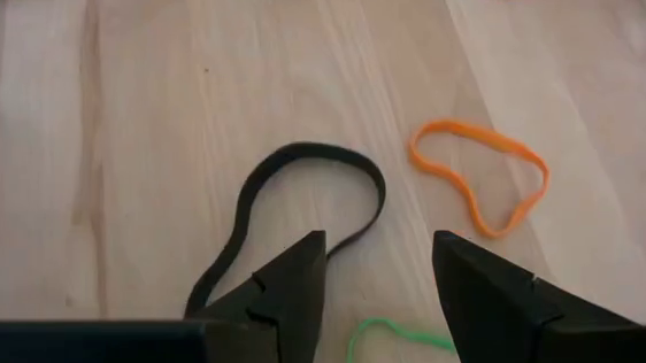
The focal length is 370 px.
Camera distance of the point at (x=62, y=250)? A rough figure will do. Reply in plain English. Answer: Around 16 centimetres.
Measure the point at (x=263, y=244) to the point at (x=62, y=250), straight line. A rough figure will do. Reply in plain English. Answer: ~8 centimetres
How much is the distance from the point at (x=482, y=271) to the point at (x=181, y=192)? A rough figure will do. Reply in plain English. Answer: They're about 13 centimetres apart.
